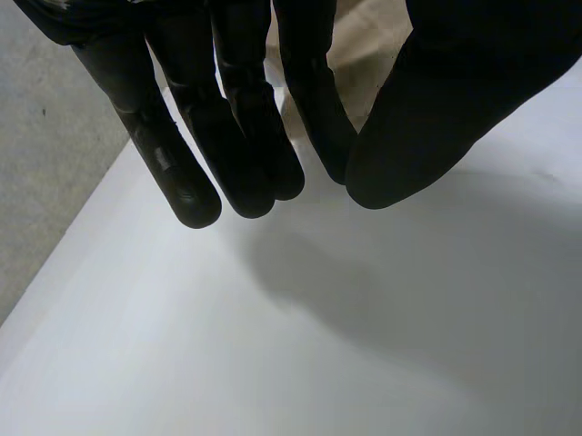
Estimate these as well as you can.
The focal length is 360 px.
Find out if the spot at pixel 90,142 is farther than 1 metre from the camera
no

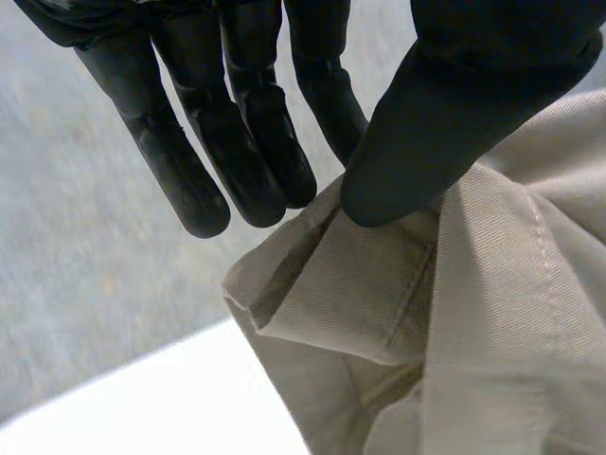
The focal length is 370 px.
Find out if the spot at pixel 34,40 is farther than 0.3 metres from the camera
yes

